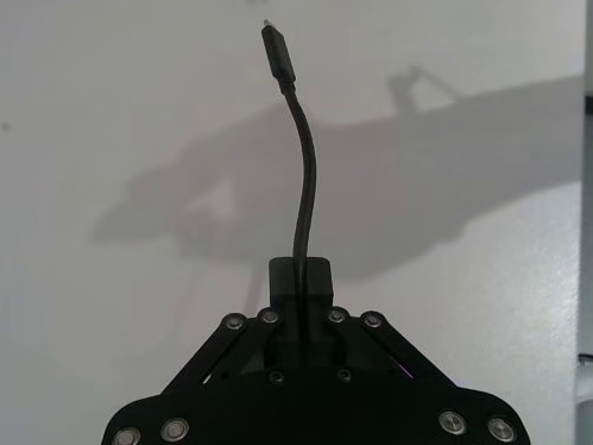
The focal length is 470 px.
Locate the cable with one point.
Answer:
(308,179)

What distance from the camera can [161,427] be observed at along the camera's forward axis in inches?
4.03

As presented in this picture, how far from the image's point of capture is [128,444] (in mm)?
99

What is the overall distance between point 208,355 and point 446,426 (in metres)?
0.070

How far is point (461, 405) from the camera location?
4.28 inches

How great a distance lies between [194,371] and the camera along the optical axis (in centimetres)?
13.4

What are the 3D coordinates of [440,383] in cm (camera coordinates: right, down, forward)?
(3.5, 3.9, 11.4)

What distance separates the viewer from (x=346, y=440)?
0.100 meters

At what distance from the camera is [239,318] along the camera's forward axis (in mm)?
152

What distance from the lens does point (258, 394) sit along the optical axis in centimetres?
11.1

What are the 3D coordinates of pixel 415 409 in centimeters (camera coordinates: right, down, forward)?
(2.7, 4.3, 10.7)

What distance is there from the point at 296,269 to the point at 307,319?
20 millimetres

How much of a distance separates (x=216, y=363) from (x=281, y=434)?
4.3 cm

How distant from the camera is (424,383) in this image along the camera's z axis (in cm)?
11.4
